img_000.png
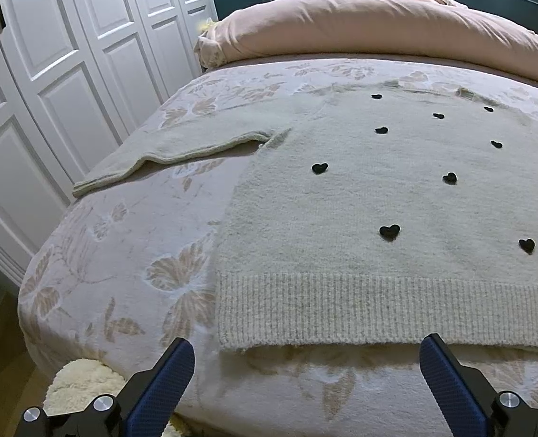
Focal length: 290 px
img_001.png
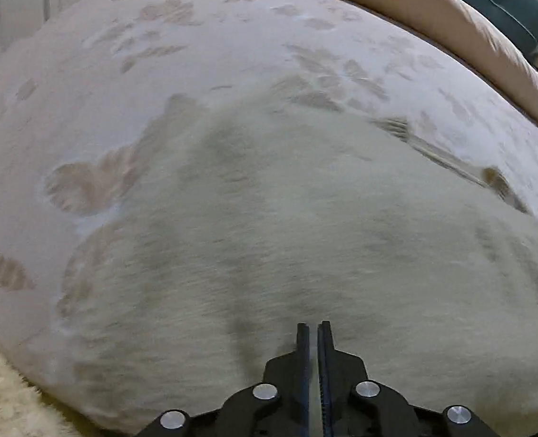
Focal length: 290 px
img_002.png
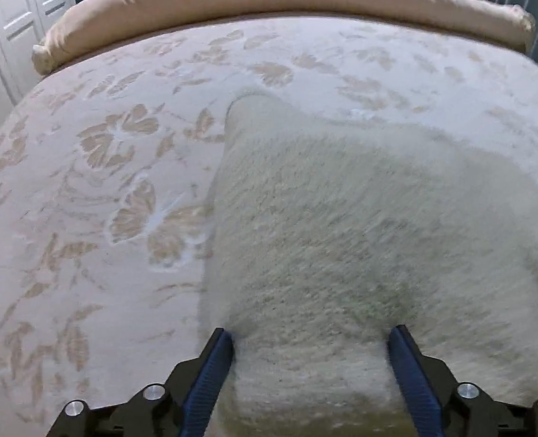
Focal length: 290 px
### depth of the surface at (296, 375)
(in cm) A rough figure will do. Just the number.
10

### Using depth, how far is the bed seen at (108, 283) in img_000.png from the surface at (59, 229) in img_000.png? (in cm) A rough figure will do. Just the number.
23

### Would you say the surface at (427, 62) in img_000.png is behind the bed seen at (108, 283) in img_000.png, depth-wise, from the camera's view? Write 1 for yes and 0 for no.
1

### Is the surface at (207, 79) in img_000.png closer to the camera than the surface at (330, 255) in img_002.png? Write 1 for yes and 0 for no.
0

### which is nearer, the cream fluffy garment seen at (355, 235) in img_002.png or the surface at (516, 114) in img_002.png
cream fluffy garment seen at (355, 235) in img_002.png

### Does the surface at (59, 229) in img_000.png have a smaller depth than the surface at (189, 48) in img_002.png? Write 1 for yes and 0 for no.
1

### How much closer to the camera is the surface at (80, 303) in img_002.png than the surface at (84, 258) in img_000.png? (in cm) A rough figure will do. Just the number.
16

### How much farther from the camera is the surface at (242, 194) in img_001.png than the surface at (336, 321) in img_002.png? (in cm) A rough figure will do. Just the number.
5

